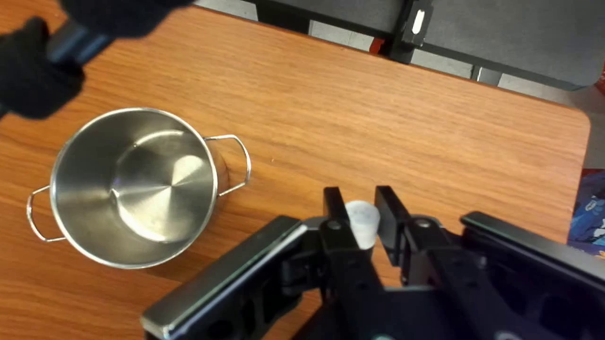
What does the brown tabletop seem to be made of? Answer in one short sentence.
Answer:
It seems to be made of wood, or a wood-look material.
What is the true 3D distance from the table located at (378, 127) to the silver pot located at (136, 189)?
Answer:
About 198 mm.
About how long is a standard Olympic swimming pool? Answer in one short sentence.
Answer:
A standard Olympic swimming pool is 50 metres long.
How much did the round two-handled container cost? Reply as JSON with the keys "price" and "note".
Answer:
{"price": null, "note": "The photo doesn't show what it cost."}
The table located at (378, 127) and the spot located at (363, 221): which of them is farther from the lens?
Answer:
The table.
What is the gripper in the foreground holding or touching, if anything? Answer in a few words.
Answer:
A small white rounded object
